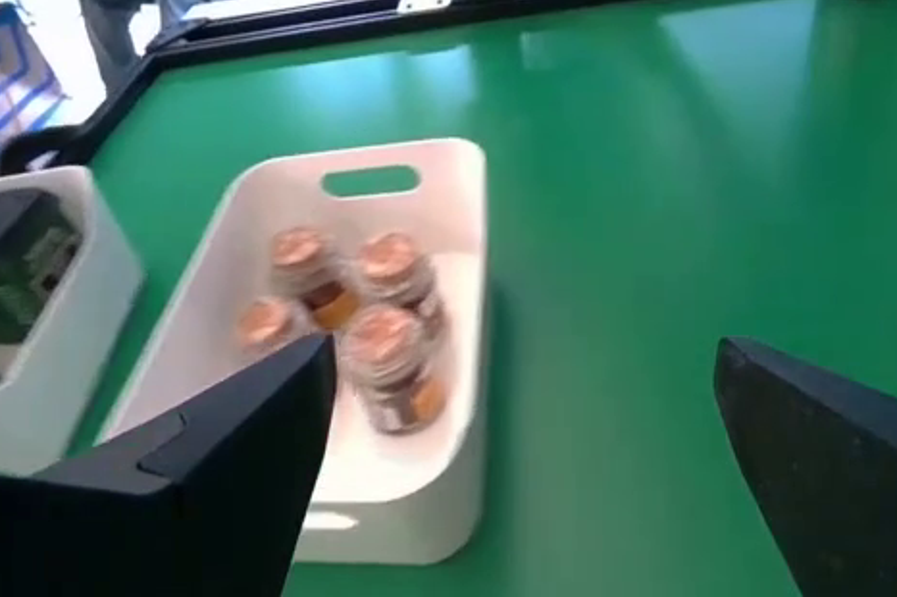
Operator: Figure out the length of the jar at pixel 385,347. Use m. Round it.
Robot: It measures roughly 0.06 m.
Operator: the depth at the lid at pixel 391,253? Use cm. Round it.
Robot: It's roughly 30 cm from the lens.
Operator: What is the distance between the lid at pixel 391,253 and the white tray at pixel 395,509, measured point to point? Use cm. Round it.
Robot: 13 cm
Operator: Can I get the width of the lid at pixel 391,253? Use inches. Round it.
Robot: 1 in
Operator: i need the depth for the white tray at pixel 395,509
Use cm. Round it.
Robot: About 21 cm from the camera.
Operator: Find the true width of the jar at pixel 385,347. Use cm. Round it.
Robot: Roughly 4 cm.
